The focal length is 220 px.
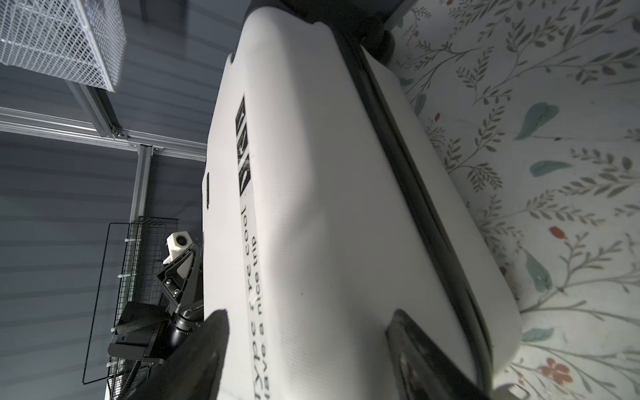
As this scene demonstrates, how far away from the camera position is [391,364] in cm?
8.9

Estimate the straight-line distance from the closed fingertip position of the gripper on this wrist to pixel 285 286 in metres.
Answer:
0.016

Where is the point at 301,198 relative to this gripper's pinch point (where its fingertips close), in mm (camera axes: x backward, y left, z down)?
(-14, 3, -49)

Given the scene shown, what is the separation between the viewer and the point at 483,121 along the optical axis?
220mm

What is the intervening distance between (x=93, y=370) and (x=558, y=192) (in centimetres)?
92.3

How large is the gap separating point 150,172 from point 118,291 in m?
0.327

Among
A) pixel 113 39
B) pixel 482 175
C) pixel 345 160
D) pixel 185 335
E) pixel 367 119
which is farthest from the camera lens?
pixel 185 335

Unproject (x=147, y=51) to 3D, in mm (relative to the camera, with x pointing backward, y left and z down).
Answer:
(-413, 296, -248)

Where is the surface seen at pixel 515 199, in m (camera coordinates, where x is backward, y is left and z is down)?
(-0.195, -0.181, 0.004)

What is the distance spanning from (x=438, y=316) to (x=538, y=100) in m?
0.196

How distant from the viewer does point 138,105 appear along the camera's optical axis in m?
0.560

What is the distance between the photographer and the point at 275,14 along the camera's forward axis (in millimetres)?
160

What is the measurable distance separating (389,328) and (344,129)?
100 millimetres

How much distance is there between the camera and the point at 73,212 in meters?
0.598

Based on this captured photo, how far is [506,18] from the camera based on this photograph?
0.210 metres

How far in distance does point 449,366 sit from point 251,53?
18.4cm

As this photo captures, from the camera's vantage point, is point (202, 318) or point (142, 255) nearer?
point (202, 318)

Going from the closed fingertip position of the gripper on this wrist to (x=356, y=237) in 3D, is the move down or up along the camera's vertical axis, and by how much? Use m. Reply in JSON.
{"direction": "up", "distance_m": 0.032}

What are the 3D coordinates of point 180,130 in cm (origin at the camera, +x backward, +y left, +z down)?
(-68.3, 38.9, -18.4)

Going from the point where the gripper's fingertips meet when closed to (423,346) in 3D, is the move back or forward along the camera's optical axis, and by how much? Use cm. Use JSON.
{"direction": "back", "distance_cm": 2.3}

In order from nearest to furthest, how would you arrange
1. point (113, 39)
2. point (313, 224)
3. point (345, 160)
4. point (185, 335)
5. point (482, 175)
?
point (313, 224) → point (345, 160) → point (482, 175) → point (113, 39) → point (185, 335)

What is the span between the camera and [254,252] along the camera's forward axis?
0.119 metres

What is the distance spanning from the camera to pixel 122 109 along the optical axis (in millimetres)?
573

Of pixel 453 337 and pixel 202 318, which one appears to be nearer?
pixel 453 337

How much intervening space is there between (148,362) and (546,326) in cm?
49.6

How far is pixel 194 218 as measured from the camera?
0.743m
